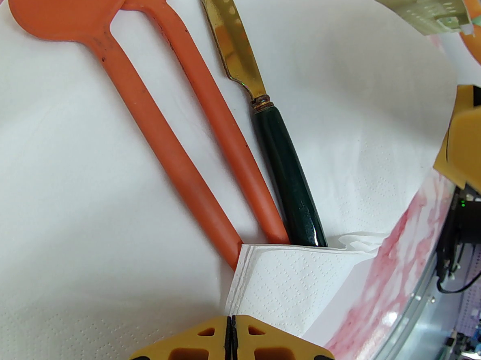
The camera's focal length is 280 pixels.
**Question:** Suppose the orange spoon at pixel 66,10 leans over sideways onto the gold-bladed knife at pixel 290,175. Which side of the orange spoon at pixel 66,10 should be propped, left or right, camera's view?
**Answer:** right

**Question:** From the camera's angle, does the gold-bladed knife at pixel 290,175 head right if it's pushed away from the orange spoon at pixel 66,10?
**Answer:** yes

**Question:** With a depth crop keeping only points farther than some threshold, which of the gold-bladed knife at pixel 290,175 or the orange spoon at pixel 66,10 could be kept while the other is removed?
**Answer:** the gold-bladed knife

**Question:** Moving at the same steady speed straight from the camera, which could the gripper reach first, the orange spoon at pixel 66,10 or the gold-bladed knife at pixel 290,175?
**Answer:** the orange spoon

**Question:** If you index the photo as a matrix with rows counted from the top, does the gold-bladed knife at pixel 290,175 sit in a later row than the orange spoon at pixel 66,10?
**Answer:** yes

